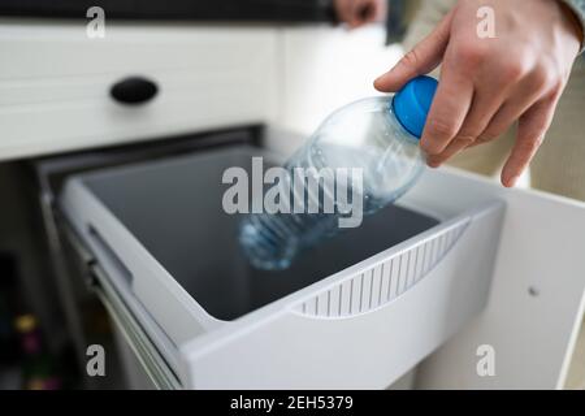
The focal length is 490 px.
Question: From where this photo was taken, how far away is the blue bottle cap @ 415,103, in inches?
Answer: 12.9 in

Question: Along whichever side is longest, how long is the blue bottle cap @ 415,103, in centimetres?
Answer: 3.8 cm

